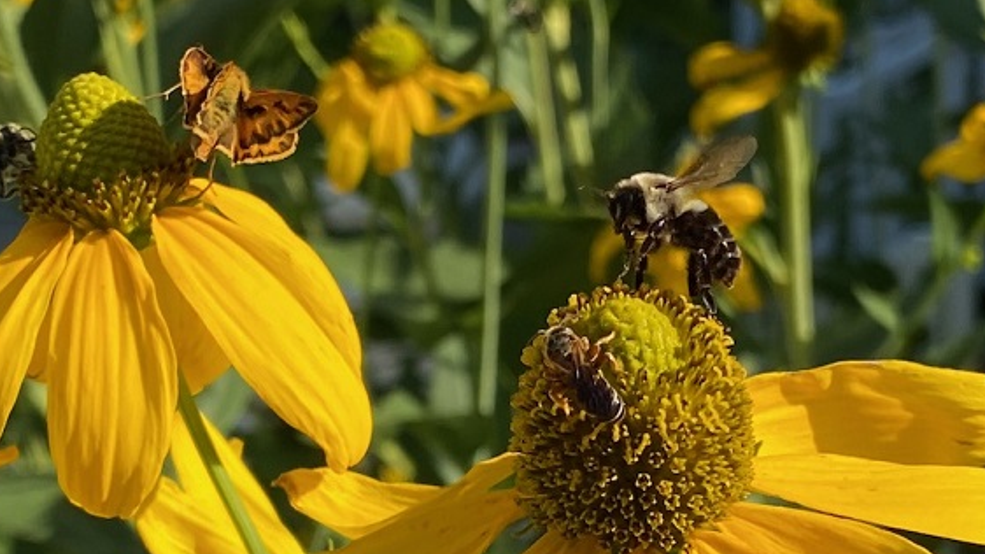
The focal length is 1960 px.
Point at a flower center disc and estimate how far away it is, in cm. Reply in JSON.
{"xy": [631, 421], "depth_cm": 19.5}
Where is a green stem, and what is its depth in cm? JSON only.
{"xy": [796, 221], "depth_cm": 34.7}
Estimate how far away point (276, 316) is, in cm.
18.3
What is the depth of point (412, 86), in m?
0.377
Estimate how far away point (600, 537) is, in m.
0.193
